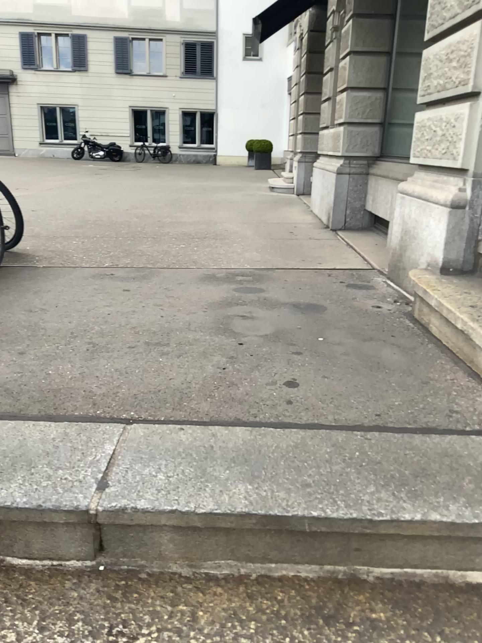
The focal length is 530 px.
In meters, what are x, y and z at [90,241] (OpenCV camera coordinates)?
(-1.37, -0.67, 4.83)

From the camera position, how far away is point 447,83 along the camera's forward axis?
2543mm

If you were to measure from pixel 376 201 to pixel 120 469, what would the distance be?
404 centimetres

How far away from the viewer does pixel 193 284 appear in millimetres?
3164

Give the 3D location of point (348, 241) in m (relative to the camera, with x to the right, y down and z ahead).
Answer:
(1.01, -0.68, 4.90)

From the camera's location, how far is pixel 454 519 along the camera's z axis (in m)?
1.06

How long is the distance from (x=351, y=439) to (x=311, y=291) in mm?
1702

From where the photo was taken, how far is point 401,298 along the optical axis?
280cm

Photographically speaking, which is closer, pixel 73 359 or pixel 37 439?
pixel 37 439

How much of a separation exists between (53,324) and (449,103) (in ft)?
6.79

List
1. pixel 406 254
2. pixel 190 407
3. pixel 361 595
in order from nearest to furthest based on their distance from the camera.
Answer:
pixel 361 595
pixel 190 407
pixel 406 254

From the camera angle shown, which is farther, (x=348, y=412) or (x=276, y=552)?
(x=348, y=412)

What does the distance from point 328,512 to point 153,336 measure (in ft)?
3.95

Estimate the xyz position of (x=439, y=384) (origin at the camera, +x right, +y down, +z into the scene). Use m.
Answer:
(0.65, 0.23, 1.72)

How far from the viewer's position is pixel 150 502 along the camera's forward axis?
1.11m

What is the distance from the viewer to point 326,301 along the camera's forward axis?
2760mm

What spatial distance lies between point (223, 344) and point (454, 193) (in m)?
1.27

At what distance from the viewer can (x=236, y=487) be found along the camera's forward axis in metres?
1.15

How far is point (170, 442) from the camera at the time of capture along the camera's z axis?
51.7 inches

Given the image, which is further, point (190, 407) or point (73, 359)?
point (73, 359)

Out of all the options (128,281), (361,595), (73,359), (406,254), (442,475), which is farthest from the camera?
(128,281)

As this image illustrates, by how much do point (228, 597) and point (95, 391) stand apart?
0.73 meters

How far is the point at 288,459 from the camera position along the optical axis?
1254mm
